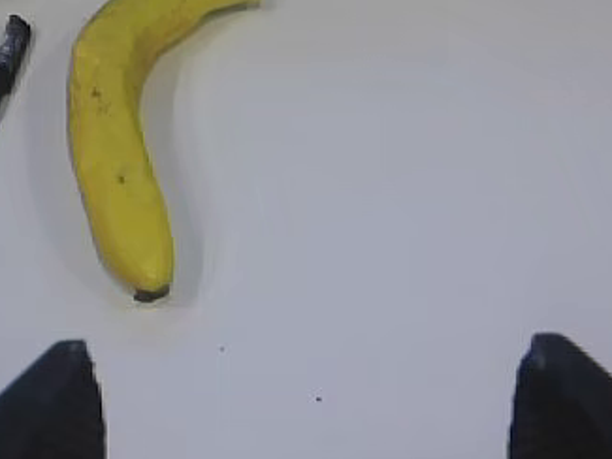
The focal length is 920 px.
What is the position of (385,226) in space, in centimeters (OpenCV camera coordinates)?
(3.5, -0.1, 40.6)

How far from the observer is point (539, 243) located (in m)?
0.40

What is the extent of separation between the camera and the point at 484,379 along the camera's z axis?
36.4 centimetres

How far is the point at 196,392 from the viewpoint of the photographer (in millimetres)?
366

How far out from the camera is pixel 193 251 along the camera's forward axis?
1.323 ft

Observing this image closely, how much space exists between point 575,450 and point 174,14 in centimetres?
39.4

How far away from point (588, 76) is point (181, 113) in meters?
0.20

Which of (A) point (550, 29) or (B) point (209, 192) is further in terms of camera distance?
(A) point (550, 29)

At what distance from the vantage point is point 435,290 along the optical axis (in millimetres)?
387

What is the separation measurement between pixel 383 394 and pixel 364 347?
21mm

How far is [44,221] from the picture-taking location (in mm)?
417

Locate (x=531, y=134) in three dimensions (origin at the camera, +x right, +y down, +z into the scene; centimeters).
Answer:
(10.6, -4.5, 43.3)

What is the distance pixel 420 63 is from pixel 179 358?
19.5 centimetres

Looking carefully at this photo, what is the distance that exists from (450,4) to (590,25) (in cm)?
7.2

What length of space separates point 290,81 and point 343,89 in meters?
0.03

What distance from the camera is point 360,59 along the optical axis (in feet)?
1.53

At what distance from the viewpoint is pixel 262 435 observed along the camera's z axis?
13.97 inches

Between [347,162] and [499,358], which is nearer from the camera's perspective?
[499,358]

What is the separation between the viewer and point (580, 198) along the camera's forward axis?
410 mm

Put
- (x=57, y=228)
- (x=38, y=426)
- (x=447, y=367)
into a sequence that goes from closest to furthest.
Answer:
(x=38, y=426)
(x=447, y=367)
(x=57, y=228)

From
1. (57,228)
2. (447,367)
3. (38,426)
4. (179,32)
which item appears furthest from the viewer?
(179,32)

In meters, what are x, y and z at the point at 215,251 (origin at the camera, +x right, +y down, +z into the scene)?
(-0.039, 0.009, 0.403)

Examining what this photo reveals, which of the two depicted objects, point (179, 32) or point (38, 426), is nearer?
point (38, 426)
